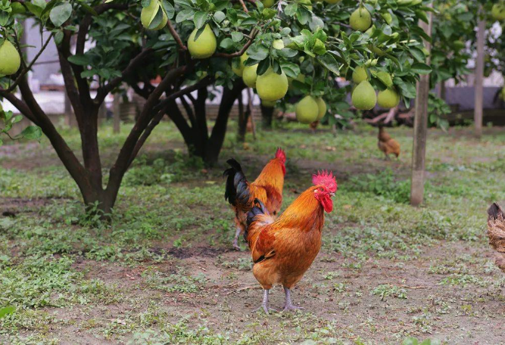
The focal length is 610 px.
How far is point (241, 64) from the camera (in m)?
4.664
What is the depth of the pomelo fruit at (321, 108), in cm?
451.2
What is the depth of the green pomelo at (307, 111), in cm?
432.0
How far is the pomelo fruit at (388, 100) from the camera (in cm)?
439.8
